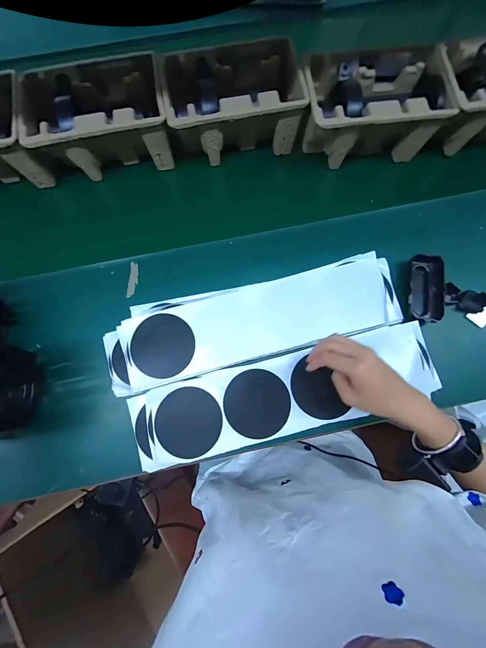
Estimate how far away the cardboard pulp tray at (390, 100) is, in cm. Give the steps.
Edge pixels: (309, 108), (459, 108)
Physical span ≈ 26.1 cm
Span in the image = 459 − 309 = 150 px
Focal length ≈ 270 px
Distance = focal length × physical span ÷ span in the image = 270 × 26.1 ÷ 150 = 47.0 cm
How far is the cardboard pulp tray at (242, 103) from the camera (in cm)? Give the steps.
Edge pixels: (165, 114), (308, 91)
Physical span ≈ 25.3 cm
Span in the image = √((308 − 165)² + (114 − 91)²) = 145 px
Distance = focal length × physical span ÷ span in the image = 270 × 25.3 ÷ 145 = 47.1 cm
